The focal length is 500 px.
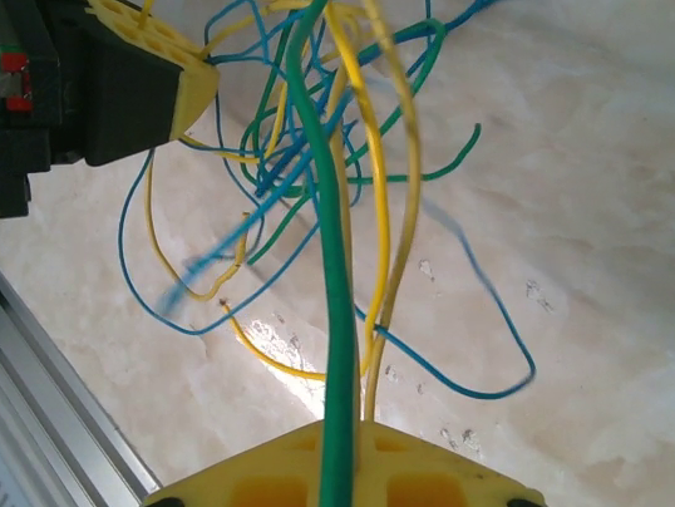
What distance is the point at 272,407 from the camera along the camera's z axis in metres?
0.265

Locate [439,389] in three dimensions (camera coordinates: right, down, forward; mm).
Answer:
(48, 64, 229)

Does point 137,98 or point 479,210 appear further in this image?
point 479,210

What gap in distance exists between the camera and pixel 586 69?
0.724ft

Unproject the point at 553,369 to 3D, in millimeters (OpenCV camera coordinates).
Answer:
(93, 50, 210)

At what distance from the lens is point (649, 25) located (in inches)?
8.35

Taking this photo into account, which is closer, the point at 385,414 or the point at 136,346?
the point at 385,414

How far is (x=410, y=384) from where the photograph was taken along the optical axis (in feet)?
0.771

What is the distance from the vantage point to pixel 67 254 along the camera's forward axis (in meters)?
0.350

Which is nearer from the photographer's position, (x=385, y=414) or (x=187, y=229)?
(x=385, y=414)

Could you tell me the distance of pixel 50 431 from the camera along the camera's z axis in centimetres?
33.3

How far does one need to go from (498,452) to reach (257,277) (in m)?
0.152

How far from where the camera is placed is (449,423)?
0.225m

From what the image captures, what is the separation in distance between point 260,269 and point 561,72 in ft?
0.596

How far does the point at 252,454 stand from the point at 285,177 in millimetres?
215

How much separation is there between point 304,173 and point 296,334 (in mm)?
88

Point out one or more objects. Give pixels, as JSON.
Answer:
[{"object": "green cable", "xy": [334, 266]}]

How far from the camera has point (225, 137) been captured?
11.95 inches
